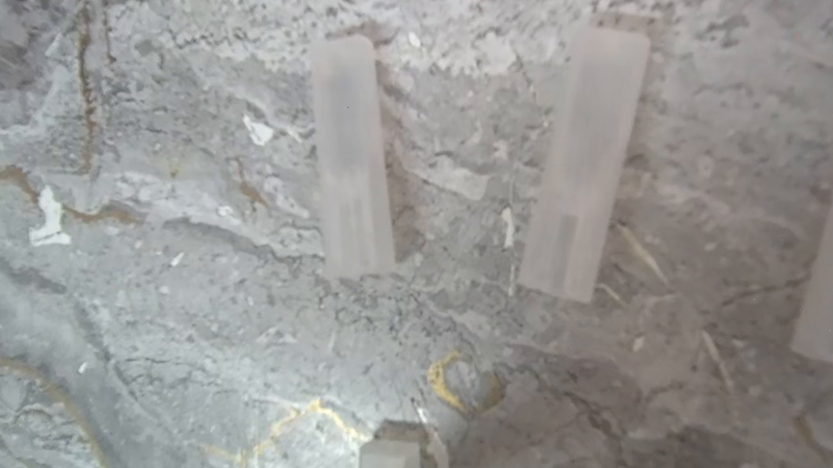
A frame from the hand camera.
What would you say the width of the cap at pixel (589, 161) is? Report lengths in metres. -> 0.013 metres.
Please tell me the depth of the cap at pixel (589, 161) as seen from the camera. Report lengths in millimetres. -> 90 millimetres.
